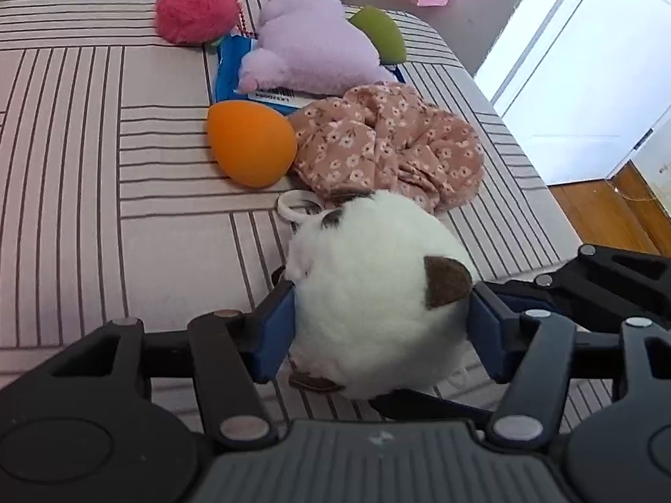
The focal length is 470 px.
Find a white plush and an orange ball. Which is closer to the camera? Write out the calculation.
White plush: at (367, 333), depth ≈ 14.2 cm
Orange ball: at (252, 142), depth ≈ 21.7 cm
Compare the depths: 14.2 < 21.7
Answer: white plush
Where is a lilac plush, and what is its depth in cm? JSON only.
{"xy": [307, 49], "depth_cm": 25.4}
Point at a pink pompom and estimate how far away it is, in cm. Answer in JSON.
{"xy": [200, 12], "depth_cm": 26.5}
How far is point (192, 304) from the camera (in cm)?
18.3
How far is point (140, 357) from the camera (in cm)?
7.9
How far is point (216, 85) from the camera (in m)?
0.25
